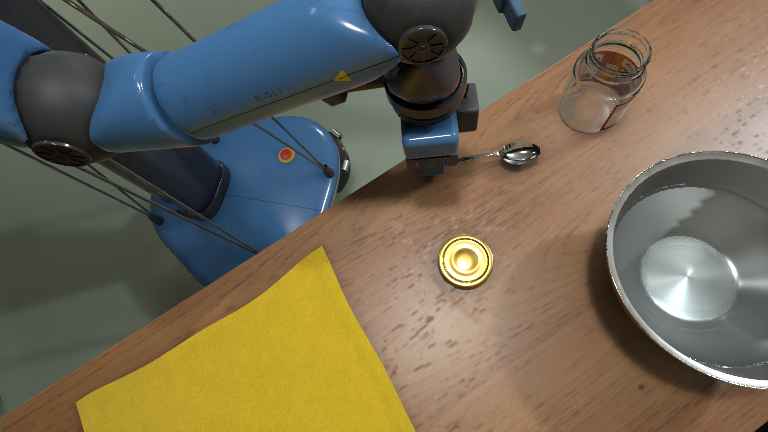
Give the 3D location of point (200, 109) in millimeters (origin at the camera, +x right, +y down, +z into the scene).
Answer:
(-143, -83, 319)

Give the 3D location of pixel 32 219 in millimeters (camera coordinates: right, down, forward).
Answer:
(-1323, 13, 1540)

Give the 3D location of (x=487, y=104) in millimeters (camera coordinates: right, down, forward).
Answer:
(364, -392, 1439)

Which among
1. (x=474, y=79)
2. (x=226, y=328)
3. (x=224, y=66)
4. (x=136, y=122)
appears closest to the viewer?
(x=224, y=66)

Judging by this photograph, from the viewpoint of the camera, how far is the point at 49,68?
1.071 ft

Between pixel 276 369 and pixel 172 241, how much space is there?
827mm

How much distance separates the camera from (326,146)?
3.794ft

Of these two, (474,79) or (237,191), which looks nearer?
(237,191)

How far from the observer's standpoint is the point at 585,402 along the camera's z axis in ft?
1.294

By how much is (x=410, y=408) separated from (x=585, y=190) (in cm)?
30.6

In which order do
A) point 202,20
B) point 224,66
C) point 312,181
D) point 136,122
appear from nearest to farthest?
point 224,66 → point 136,122 → point 312,181 → point 202,20

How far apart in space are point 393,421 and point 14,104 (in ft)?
1.397

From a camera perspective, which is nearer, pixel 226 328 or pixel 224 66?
pixel 224 66

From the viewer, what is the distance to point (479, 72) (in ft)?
4.885

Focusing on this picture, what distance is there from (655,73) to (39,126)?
2.110ft

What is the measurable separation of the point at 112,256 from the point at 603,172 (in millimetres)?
1559

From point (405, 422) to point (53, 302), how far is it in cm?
153.5

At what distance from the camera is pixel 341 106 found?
152.1 cm

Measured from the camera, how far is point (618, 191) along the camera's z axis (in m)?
0.460

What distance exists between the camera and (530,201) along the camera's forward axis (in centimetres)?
47.0

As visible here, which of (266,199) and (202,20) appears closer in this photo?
(266,199)

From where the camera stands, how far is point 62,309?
4.574 ft

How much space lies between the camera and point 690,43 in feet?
1.678
